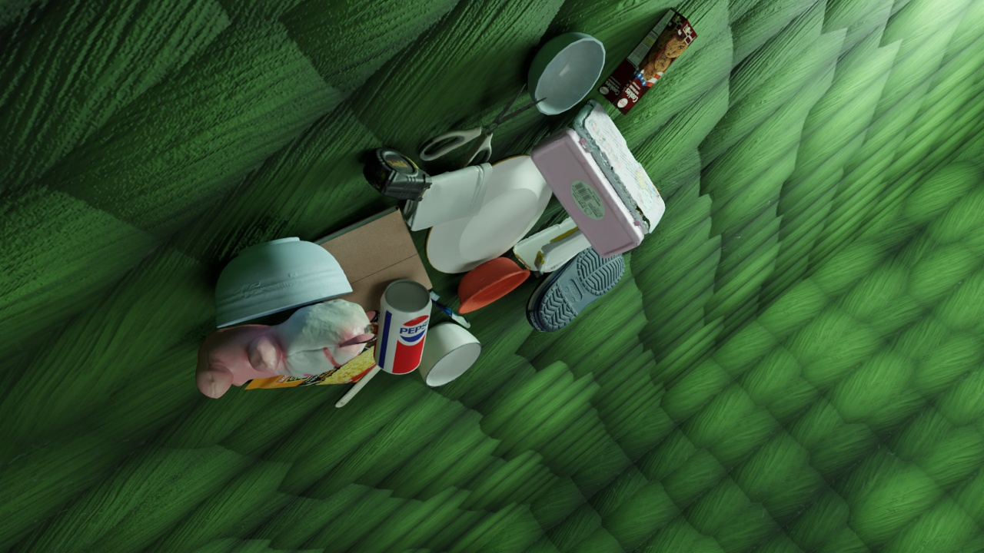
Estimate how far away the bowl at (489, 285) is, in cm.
112.3
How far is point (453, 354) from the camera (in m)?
1.181
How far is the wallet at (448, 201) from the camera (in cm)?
89.7
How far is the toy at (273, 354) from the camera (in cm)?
85.8
